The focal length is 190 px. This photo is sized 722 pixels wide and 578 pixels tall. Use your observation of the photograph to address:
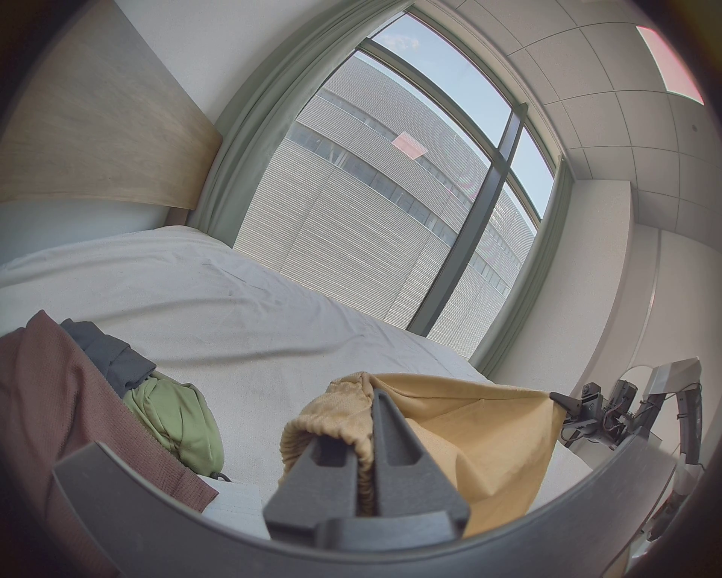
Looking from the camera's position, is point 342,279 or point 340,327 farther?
point 342,279

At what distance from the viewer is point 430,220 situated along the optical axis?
1294 millimetres

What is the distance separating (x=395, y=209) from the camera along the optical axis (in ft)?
3.903

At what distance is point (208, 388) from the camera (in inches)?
8.19

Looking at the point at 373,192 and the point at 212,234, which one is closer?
the point at 212,234

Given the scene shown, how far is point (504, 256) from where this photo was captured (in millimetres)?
1516

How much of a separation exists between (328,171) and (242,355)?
1.050m

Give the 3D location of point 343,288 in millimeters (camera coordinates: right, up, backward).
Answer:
(-106, 7, -1212)

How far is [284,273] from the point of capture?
1.064m

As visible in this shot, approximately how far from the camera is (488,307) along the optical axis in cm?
159.4

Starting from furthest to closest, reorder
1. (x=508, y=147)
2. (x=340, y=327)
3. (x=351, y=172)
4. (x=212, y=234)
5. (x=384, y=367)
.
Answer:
(x=508, y=147) → (x=351, y=172) → (x=212, y=234) → (x=340, y=327) → (x=384, y=367)

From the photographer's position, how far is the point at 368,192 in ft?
3.632

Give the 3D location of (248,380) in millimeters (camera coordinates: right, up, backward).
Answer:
(-180, -146, -268)

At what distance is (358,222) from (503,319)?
1.490 meters

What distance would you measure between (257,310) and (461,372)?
40.32 inches

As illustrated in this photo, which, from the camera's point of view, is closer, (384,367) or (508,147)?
(384,367)

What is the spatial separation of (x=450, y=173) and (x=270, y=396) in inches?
64.31

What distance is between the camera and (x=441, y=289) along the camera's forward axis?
1369mm

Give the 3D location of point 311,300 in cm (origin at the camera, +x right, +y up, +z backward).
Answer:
(-20.8, -4.9, -81.3)

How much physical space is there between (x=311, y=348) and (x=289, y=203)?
0.850m

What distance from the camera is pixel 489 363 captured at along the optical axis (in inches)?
62.27

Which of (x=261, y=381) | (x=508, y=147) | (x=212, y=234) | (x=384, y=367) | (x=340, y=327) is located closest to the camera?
(x=261, y=381)

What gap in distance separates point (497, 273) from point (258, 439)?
6.357 ft
